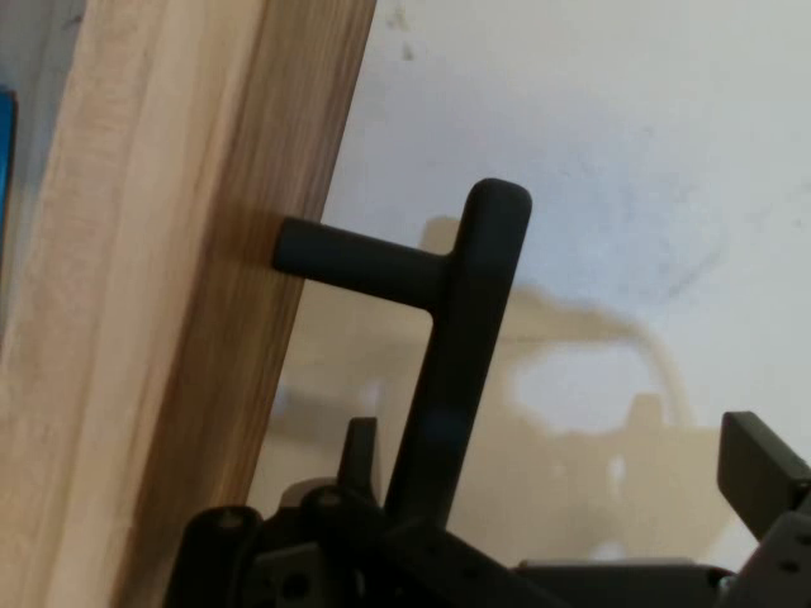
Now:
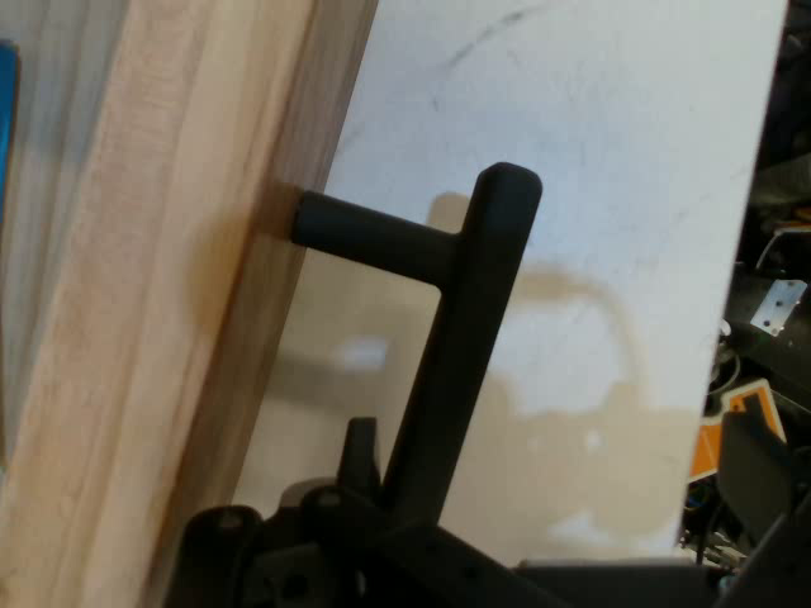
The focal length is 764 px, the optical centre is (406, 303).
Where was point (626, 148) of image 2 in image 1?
out of view
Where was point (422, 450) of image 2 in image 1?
moved
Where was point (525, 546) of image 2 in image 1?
out of view
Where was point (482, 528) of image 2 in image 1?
out of view
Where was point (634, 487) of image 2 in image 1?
out of view
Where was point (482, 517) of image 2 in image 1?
out of view
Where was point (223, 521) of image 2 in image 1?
on the gripper
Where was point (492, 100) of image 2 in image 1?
out of view
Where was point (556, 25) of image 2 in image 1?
out of view
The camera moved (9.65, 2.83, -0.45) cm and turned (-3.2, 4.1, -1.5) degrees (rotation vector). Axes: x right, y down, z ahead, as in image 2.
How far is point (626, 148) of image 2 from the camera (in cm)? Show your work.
In image 1: out of view, so can't triangulate
Depth by eye: about 24.9 cm
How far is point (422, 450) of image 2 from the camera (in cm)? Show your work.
In image 1: it moved, so can't triangulate
Depth by eye: about 17.0 cm
